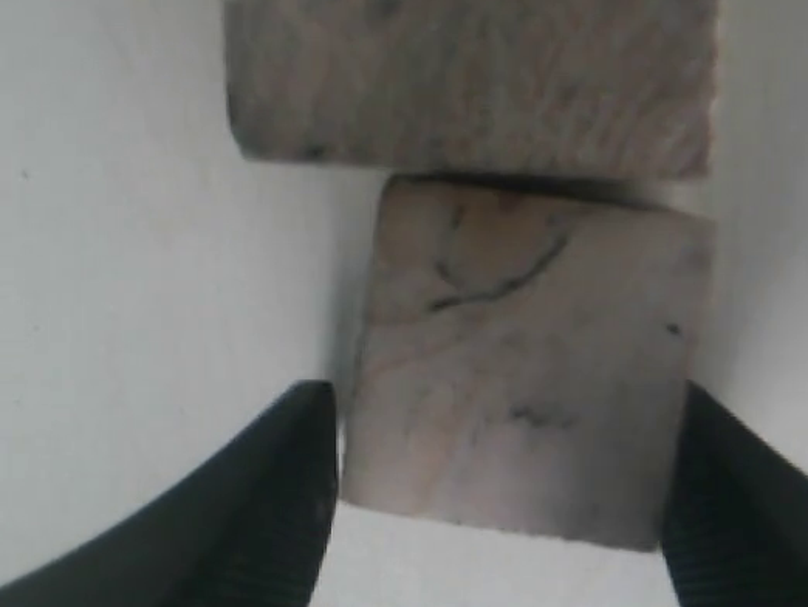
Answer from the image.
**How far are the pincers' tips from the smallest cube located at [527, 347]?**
1.6 in

